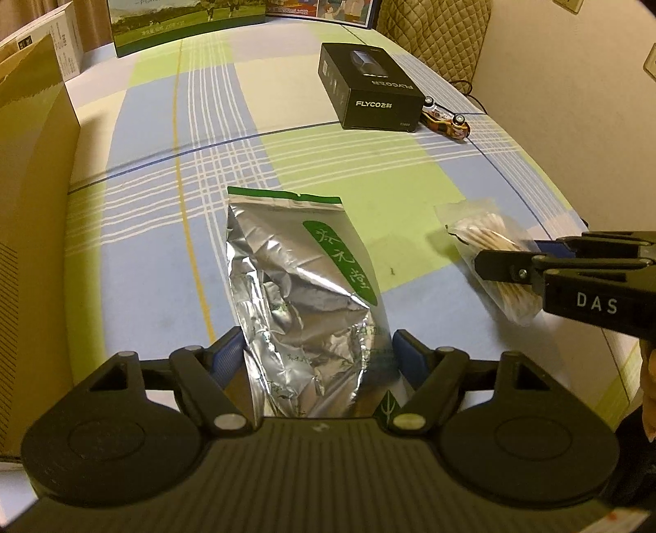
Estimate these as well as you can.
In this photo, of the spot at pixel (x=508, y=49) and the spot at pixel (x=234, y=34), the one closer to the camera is the spot at pixel (x=234, y=34).
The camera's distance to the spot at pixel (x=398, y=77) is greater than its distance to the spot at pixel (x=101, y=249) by 3.4 inches.
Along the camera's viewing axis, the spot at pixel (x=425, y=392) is 2.7 inches out.
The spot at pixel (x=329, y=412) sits 4.5 inches from the camera.
